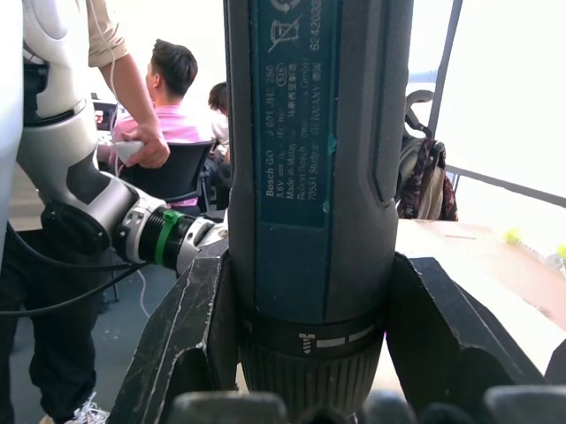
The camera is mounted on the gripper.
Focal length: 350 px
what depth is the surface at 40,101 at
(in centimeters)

23.1

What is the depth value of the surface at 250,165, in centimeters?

6.8

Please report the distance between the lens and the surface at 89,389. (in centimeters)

91.7

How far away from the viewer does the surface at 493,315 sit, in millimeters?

63

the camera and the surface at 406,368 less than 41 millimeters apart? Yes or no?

no

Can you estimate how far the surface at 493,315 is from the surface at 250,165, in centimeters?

5.3

